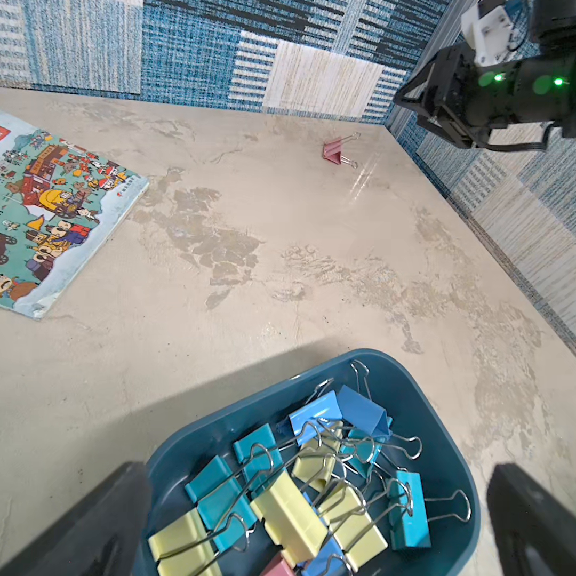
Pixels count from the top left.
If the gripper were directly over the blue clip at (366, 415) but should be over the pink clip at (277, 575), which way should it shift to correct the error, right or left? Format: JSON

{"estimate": "left"}

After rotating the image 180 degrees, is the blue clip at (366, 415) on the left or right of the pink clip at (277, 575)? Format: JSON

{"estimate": "left"}

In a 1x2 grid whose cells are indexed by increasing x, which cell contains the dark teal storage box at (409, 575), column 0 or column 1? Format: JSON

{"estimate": "column 1"}

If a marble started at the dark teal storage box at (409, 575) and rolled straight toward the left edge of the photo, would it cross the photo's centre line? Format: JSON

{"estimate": "yes"}

